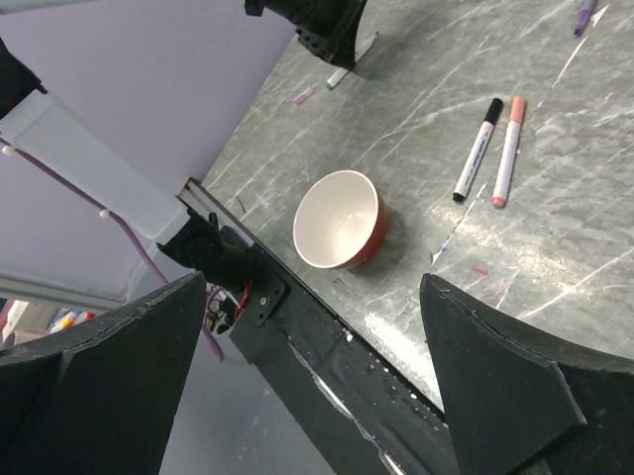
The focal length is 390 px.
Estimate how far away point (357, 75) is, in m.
0.59
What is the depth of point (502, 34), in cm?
45.8
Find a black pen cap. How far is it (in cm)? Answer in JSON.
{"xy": [496, 106], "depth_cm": 42.3}
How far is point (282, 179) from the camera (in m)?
0.61
